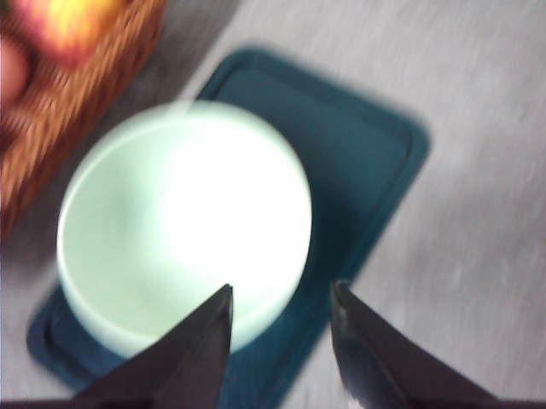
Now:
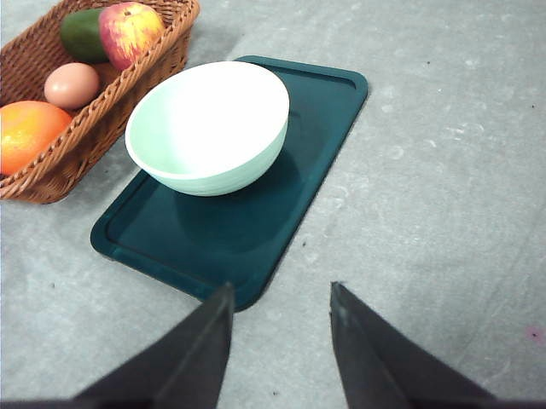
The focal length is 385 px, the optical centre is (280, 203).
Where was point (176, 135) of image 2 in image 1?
[140, 211]
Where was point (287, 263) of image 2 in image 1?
out of view
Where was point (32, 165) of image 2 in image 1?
out of view
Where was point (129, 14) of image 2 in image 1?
out of view
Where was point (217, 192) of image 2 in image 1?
hidden
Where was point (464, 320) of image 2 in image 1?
out of view
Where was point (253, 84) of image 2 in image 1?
[260, 166]
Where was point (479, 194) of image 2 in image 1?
out of view
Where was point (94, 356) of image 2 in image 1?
out of view
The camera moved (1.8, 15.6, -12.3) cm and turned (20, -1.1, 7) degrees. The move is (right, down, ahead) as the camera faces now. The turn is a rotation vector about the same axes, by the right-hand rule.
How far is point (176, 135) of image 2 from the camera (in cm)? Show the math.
Match in image 1: (140, 211)
Lens distortion: small
With the camera's turn undone = (140, 211) rotated by (-20, 1.1, -7) degrees = (148, 370)
Disparity in y = 370 − 135 = 235 px
Pixels from centre = 370 − 203 = 167 px
Depth = (focal length × move down − pixels from centre × move ahead) ÷ disparity = (385 × 15.6 − 167 × (-12.3)) ÷ 235 = (6006 − (-2054.1)) ÷ 235 = 8060.1 ÷ 235 = 34.3 cm
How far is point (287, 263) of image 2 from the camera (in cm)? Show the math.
Match in image 1: out of view, so can't triangulate
Estimated depth ≈ 29.0 cm
